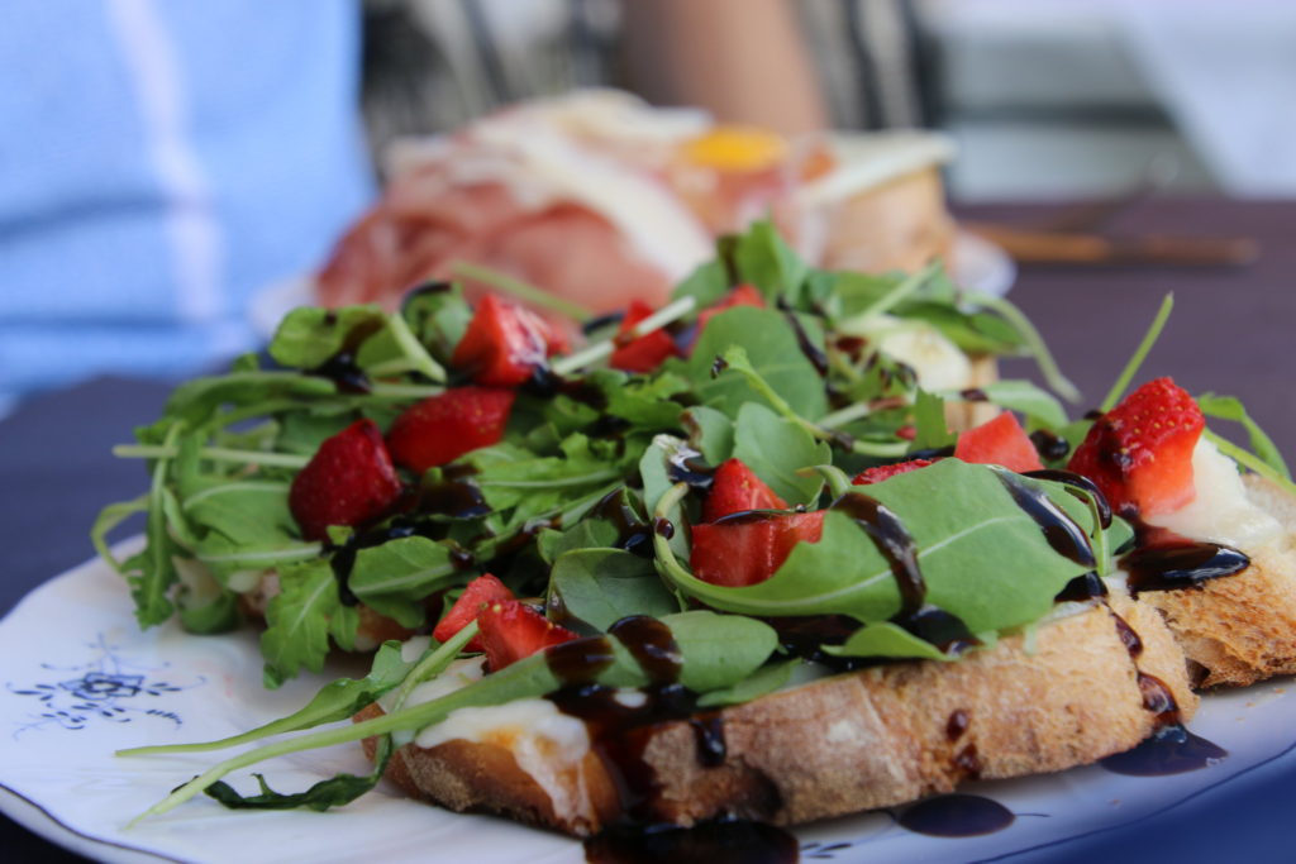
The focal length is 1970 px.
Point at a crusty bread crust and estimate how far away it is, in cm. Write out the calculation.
Position in the image: (857, 734)
Edges: (410, 792), (1187, 682)
Apparent span = √((1187 − 410)² + (792 − 682)²) = 785 px
Physical span ≈ 12.2 cm
Depth = focal length × physical span ÷ apparent span = 1970 × 12.2 ÷ 785 = 30.6 cm
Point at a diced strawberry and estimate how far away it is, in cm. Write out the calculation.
Position in the image: (1144, 449)
Edges: (1111, 504), (1181, 387)
Apparent span = √((1181 − 1111)² + (504 − 387)²) = 136 px
Physical span ≈ 2.4 cm
Depth = focal length × physical span ÷ apparent span = 1970 × 2.4 ÷ 136 = 34.8 cm
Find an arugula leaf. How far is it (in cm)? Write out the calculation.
Position in the image: (527, 679)
Edges: (138, 819), (770, 633)
Apparent span = √((770 − 138)² + (819 − 633)²) = 659 px
Physical span ≈ 10.2 cm
Depth = focal length × physical span ÷ apparent span = 1970 × 10.2 ÷ 659 = 30.5 cm
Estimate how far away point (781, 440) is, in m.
0.357
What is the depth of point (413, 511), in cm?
37.8
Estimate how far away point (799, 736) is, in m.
0.302
